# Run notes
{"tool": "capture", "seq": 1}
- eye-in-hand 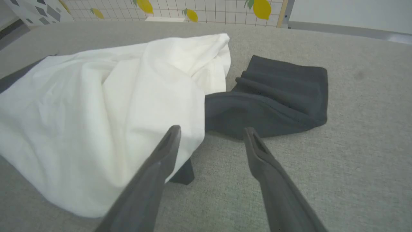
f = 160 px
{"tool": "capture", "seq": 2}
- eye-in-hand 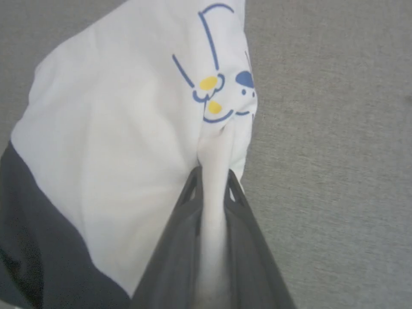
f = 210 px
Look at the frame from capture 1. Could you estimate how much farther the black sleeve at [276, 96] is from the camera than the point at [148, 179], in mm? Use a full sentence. The range offset of the black sleeve at [276, 96] beyond the point at [148, 179] is 112mm.
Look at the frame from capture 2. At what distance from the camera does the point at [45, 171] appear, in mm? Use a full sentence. Seen from the camera, the point at [45, 171] lies at a depth of 149mm.
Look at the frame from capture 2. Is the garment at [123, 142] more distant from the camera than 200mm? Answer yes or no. No.
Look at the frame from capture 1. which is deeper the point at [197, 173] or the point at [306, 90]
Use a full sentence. In terms of distance to the camera, between the point at [197, 173] and the point at [306, 90] the larger belongs to the point at [306, 90].
